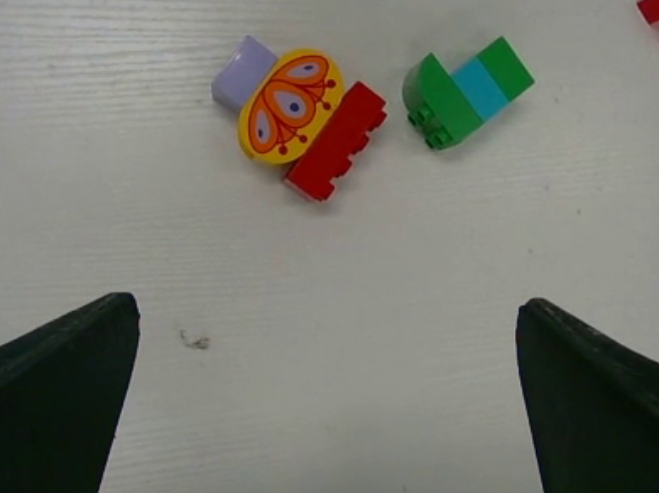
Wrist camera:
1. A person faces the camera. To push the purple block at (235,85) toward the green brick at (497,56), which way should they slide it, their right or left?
left
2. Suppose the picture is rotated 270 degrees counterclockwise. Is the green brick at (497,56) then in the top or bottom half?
bottom
